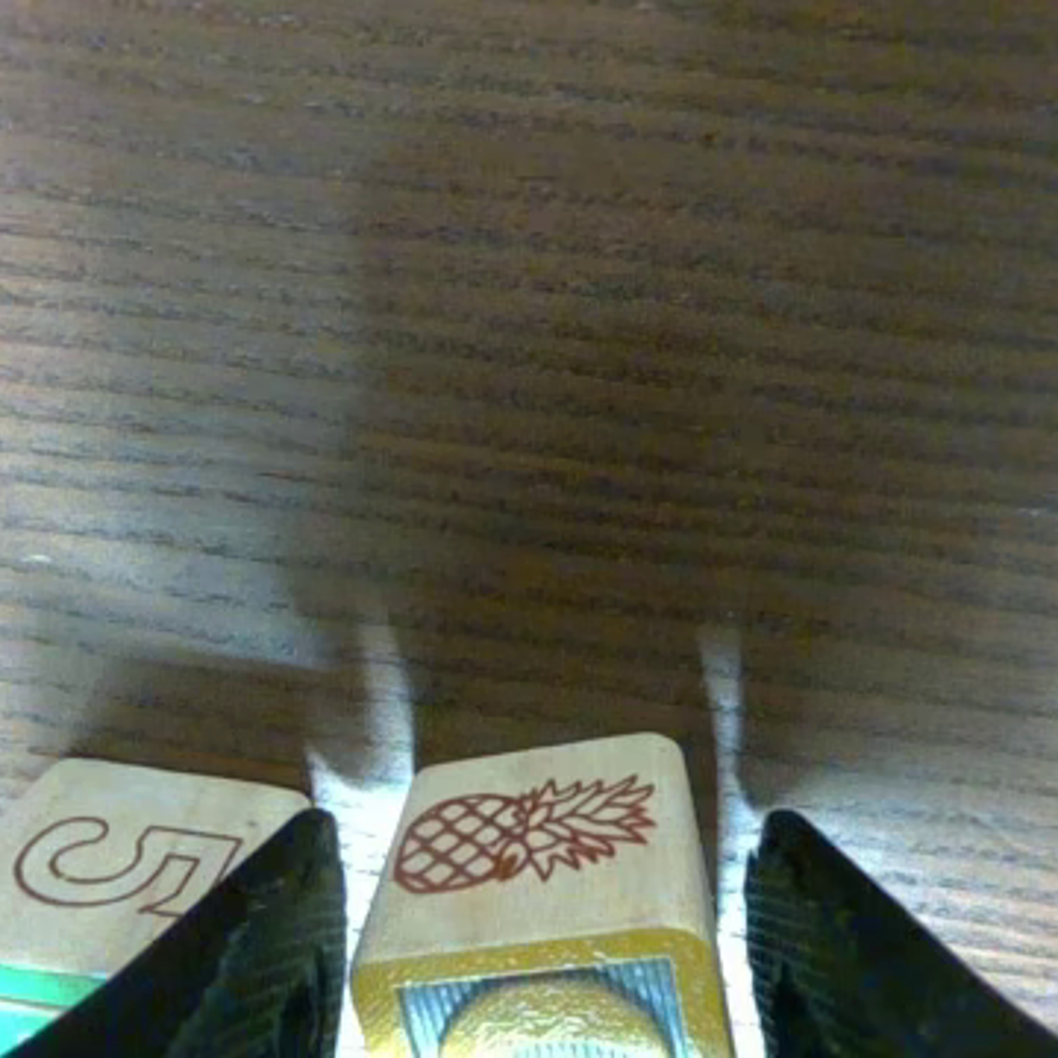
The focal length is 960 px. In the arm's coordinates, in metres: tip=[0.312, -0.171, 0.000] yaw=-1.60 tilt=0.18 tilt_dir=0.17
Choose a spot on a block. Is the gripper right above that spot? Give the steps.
Block: pixel (539, 936)
Spot straight below the gripper: (526, 867)
Offset right in the image: about 0.002 m
Offset up in the image: about 0.007 m (measured in the arm's xy plane; from this camera angle, the point appears below the landing spot)
Image right, in the arm's axes = (cos(yaw), sin(yaw)) = (cos(-1.60), sin(-1.60)) = (-0.029, -1.000)
Image up, in the arm's axes = (-sin(yaw), cos(yaw)) = (1.000, -0.029)
Move = offset right * image right + offset up * image up = 0.002 * (-0.029, -1.000) + 0.007 * (1.000, -0.029) = (0.007, -0.002) m
Target = tip + move = (0.312, -0.171) + (0.007, -0.002) = (0.319, -0.173) m
Distance to move = sqrt(0.007^2 + (-0.002)^2) = 0.007 m
Lined up (within 0.02 m)? 0.007 < 0.02, so yes
